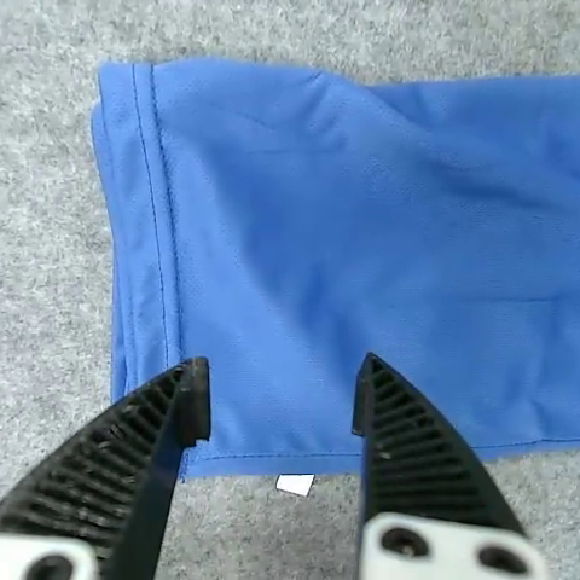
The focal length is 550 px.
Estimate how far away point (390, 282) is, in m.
0.214
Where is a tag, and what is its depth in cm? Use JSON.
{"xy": [294, 485], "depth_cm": 22.4}
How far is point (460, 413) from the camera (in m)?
0.223
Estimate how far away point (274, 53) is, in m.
0.201
